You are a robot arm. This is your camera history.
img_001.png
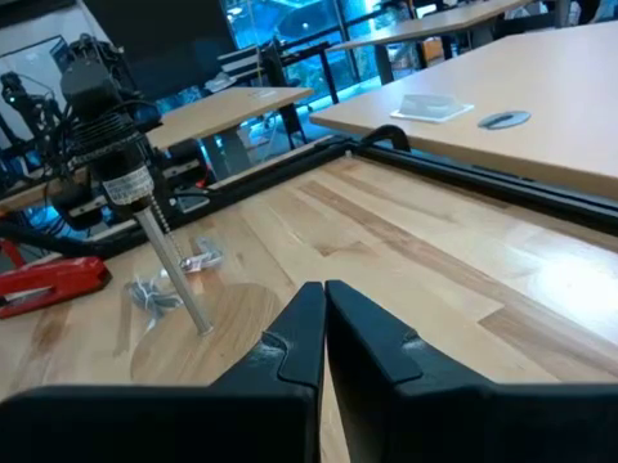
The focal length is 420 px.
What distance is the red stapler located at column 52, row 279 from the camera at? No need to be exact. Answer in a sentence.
From the viewpoint of this photo, the red stapler located at column 52, row 279 is 59cm away.
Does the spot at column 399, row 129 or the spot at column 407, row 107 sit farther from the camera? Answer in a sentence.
Between the spot at column 399, row 129 and the spot at column 407, row 107, the object deeper in the scene is the spot at column 407, row 107.
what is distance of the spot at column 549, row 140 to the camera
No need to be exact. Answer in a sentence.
From where the picture was taken, the spot at column 549, row 140 is about 55cm away.
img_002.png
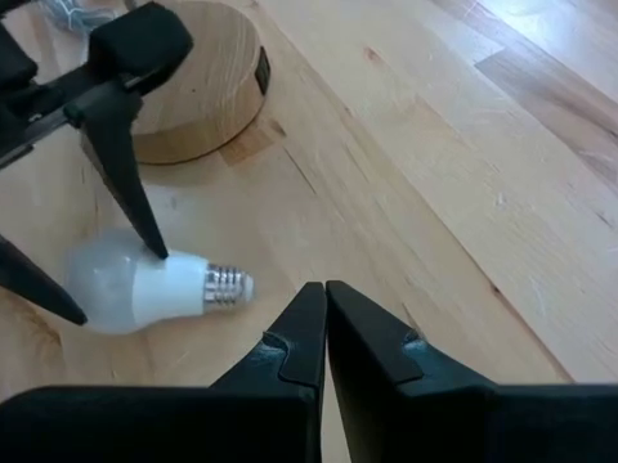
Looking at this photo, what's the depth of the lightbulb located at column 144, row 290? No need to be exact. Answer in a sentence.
From the lens, the lightbulb located at column 144, row 290 is about 21cm away.
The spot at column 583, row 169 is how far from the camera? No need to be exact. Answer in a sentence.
Along the camera's viewing axis, the spot at column 583, row 169 is 25cm out.
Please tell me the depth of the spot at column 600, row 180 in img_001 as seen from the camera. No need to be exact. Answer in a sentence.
The spot at column 600, row 180 in img_001 sits 44cm from the camera.
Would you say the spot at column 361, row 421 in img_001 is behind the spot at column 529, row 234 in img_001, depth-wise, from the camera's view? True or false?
false
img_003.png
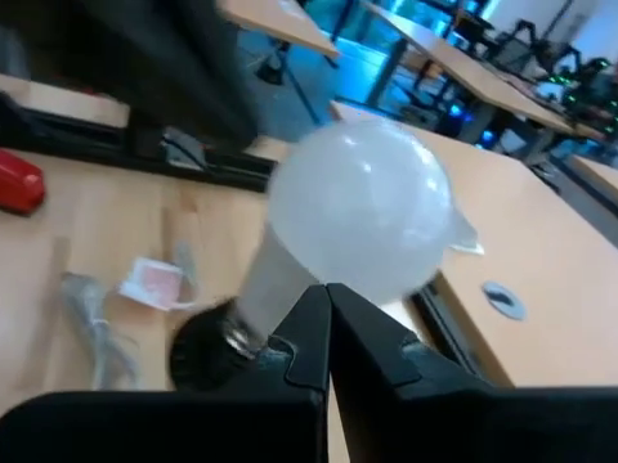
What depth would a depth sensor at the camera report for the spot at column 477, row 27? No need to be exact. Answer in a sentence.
In this image, the depth of the spot at column 477, row 27 is roughly 364cm.
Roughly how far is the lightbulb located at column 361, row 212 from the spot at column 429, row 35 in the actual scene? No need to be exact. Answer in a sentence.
The direct distance between the lightbulb located at column 361, row 212 and the spot at column 429, row 35 works out to 384cm.
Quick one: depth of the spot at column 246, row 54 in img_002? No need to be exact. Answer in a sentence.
From the lens, the spot at column 246, row 54 in img_002 is about 29cm away.
